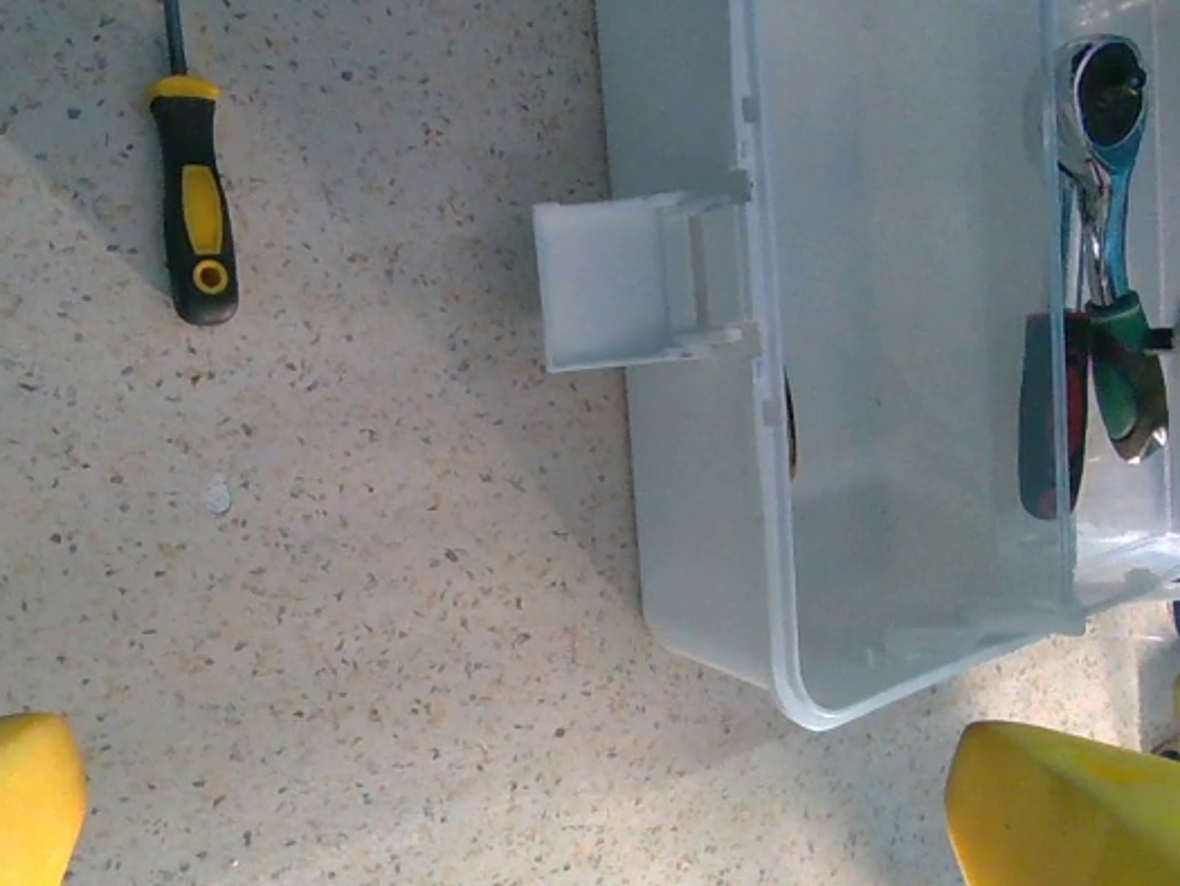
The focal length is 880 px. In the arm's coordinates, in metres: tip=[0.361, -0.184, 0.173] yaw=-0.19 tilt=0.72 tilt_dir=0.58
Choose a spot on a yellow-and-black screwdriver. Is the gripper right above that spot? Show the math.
Yellow-and-black screwdriver: at (194, 223)
Going straight down, the gripper lands at: (190, 578)
Gap right in the picture ≈ -0.003 m
Gap up in the picture ≈ 0.090 m
Picture right, in the arm's axes = (cos(yaw), sin(yaw)) = (cos(-0.19), sin(-0.19)) = (0.982, -0.189)
Picture up, in the arm's axes = (-sin(yaw), cos(yaw)) = (0.189, 0.982)
Move = gap right × picture right + gap up × picture up = -0.003 × (0.982, -0.189) + 0.090 × (0.189, 0.982) = (0.014, 0.089) m
Goal = tip + move = (0.361, -0.184) + (0.014, 0.089) = (0.375, -0.095) m
Distance to move = √(0.014² + 0.089²) = 0.090 m
Lined up (within 0.02 m)? 0.090 ≥ 0.02, so no
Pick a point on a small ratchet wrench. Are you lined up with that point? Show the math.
Small ratchet wrench: at (1095, 133)
Going straight down, the gripper lands at: (190, 578)
Gap right in the picture ≈ 0.233 m
Gap up in the picture ≈ 0.127 m
Picture right, in the arm's axes = (cos(yaw), sin(yaw)) = (cos(-0.19), sin(-0.19)) = (0.982, -0.189)
Picture up, in the arm's axes = (-sin(yaw), cos(yaw)) = (0.189, 0.982)
Move = gap right × picture right + gap up × picture up = 0.233 × (0.982, -0.189) + 0.127 × (0.189, 0.982) = (0.253, 0.081) m
Goal = tip + move = (0.361, -0.184) + (0.253, 0.081) = (0.614, -0.103) m
Distance to move = √(0.253² + 0.081²) = 0.266 m
Lined up (within 0.02 m)? 0.266 ≥ 0.02, so no
